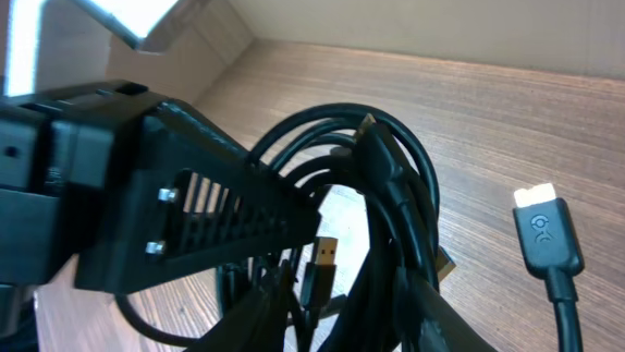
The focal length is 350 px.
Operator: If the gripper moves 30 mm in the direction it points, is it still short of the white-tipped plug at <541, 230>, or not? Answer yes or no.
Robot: No
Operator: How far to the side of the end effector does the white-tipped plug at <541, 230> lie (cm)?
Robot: Right: 6 cm
